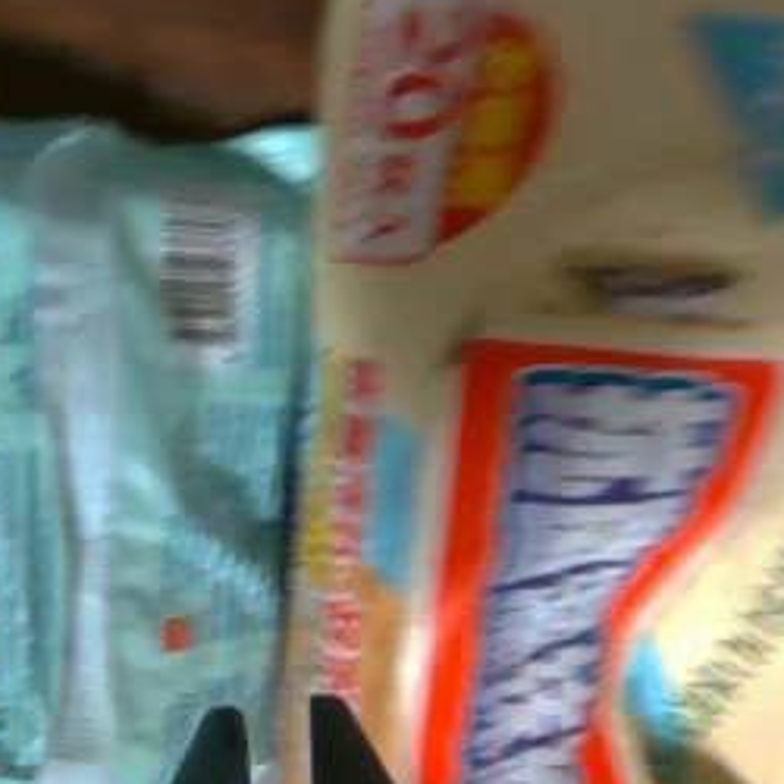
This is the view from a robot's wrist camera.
**Question:** If the photo were mistakenly rotated 180 degrees and then flipped left-to-right, which side of centre would the barcode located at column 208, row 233 be on, right or left?
**Answer:** left

**Question:** Is it wrong to say that the teal packet located at column 67, row 258 sits right of the barcode from the camera's point of view?
**Answer:** yes

